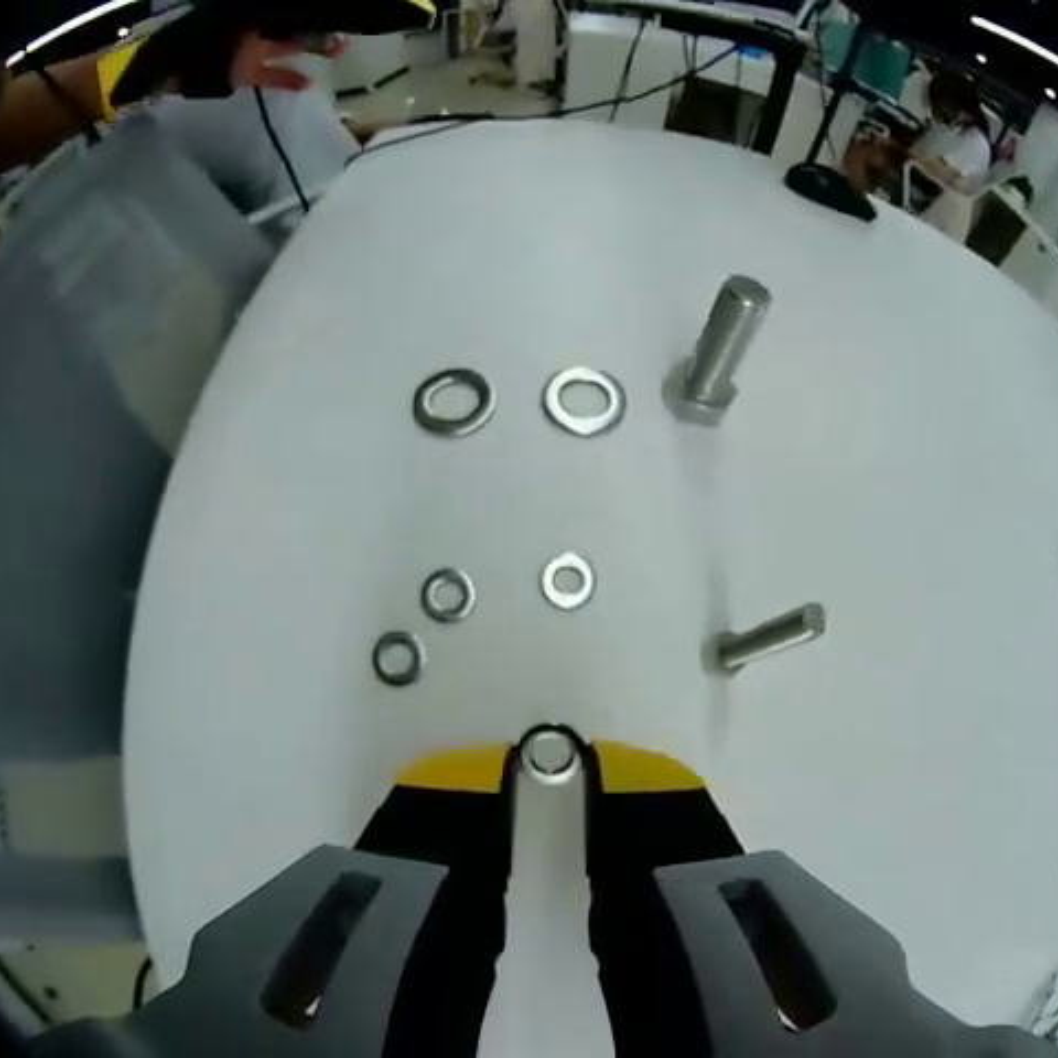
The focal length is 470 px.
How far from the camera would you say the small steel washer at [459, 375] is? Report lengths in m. 0.194 m.
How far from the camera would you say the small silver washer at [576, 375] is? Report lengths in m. 0.195 m.
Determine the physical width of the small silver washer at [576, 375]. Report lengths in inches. 1.3 in.
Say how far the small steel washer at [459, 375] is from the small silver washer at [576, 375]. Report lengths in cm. 5.1 cm.
